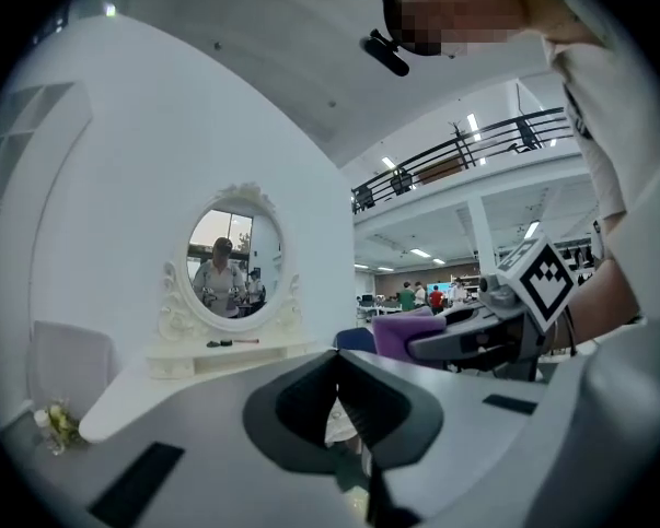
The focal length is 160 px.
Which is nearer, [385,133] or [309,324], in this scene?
[309,324]

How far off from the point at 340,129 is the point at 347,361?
5007 mm

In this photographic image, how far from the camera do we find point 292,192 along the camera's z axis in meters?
0.93

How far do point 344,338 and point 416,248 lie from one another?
14.864 ft

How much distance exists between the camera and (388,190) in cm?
339.3

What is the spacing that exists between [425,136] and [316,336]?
497.8 centimetres

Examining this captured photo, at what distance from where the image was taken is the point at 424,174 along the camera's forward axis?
273.8 centimetres

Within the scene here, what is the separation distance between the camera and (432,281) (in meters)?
5.72

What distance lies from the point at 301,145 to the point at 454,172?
9.015ft

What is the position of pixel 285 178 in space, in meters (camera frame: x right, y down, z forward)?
(-0.266, -0.507, 0.903)

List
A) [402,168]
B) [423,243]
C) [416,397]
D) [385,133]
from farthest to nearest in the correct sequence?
[423,243], [385,133], [402,168], [416,397]

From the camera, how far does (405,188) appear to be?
298.6 centimetres

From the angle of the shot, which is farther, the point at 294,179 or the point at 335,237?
the point at 335,237

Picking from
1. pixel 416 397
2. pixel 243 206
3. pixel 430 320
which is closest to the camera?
pixel 416 397

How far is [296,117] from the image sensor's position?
10.874ft

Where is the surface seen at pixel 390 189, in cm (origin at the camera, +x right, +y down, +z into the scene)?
(132.1, -165.3, 335.1)

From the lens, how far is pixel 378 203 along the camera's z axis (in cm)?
342.2

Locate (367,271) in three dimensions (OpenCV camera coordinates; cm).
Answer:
(137.2, 28.1, 597.9)

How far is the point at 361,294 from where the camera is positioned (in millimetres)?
6021

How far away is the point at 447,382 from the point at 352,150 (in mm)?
5132

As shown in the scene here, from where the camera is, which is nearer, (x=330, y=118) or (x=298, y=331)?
(x=298, y=331)

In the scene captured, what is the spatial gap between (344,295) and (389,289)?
5.44 metres

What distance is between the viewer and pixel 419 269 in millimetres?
5903
